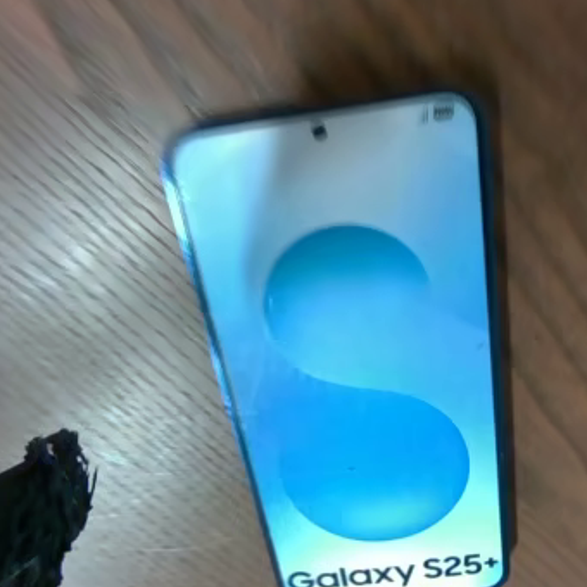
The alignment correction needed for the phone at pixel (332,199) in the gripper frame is 0.1 inches left and 1.3 inches up.
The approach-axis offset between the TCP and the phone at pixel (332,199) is 2.3 inches.
